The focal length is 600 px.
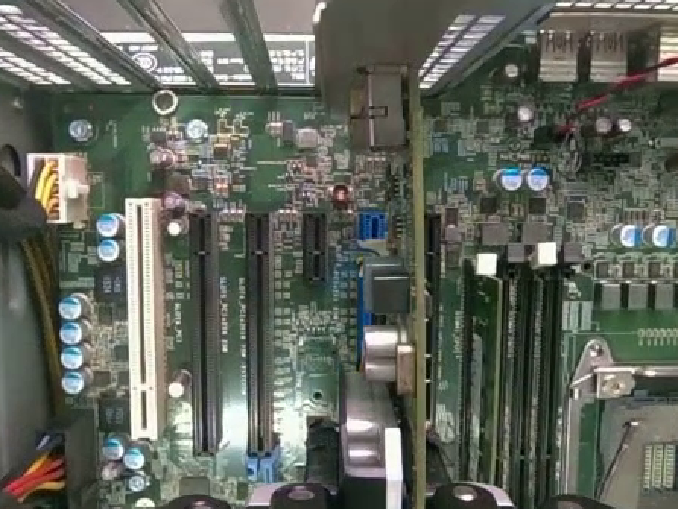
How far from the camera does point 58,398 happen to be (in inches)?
8.58

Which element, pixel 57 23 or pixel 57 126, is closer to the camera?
pixel 57 23

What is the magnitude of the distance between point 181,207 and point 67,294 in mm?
54

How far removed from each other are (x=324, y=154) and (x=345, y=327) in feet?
0.212

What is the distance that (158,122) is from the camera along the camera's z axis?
0.708 feet

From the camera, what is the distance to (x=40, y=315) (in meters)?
0.214

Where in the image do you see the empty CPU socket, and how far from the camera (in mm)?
(658, 450), 233 mm

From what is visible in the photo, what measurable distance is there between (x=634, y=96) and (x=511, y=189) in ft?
0.195

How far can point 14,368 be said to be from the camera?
0.200m

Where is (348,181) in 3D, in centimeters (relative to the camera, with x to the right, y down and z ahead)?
(0.4, -2.7, 22.0)

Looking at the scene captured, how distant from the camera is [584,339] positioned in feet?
0.751

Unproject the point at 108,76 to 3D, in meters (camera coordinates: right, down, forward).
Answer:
(-0.073, -0.057, 0.190)

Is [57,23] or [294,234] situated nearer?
[57,23]

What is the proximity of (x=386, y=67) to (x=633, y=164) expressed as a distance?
14.4cm

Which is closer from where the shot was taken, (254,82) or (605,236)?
(254,82)

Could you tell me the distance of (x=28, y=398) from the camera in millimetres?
207

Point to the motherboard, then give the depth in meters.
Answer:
(294,328), 0.223 meters

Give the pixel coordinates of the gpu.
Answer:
[412, 342]

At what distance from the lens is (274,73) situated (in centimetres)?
19.1

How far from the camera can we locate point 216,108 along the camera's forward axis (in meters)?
0.217
